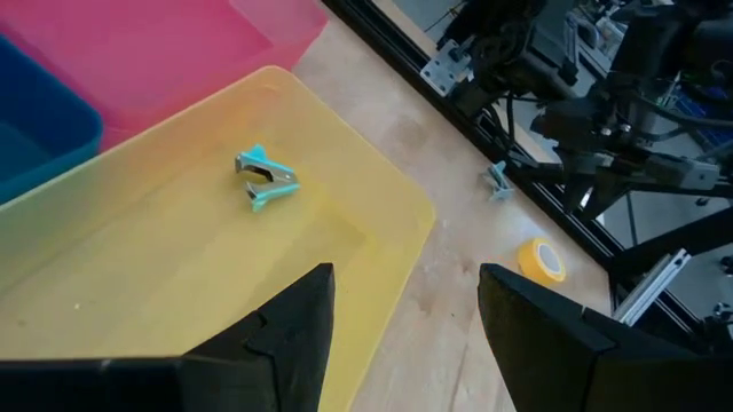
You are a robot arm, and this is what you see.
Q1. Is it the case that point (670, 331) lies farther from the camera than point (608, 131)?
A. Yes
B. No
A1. A.

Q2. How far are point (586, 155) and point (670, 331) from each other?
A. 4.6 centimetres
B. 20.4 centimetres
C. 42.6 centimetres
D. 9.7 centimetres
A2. C.

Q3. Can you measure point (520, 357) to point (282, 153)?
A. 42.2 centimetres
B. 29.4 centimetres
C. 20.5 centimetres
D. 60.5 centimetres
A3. B.

